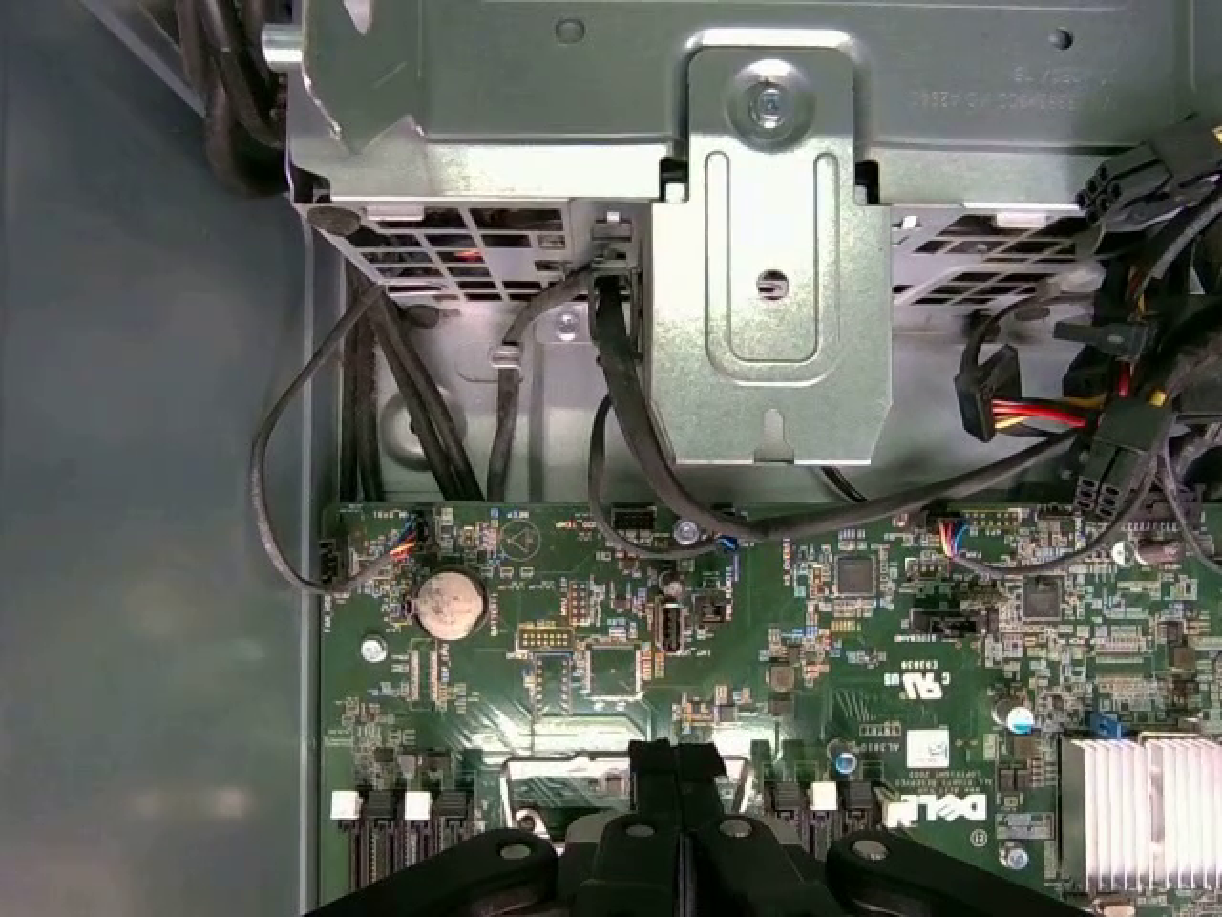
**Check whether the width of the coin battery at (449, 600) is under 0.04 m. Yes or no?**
yes

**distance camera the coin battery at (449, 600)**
Looks like 22.2 cm.

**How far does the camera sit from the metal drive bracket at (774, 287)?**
The metal drive bracket at (774, 287) sits about 15.1 cm away.

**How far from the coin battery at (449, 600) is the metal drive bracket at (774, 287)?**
Around 13.1 cm.

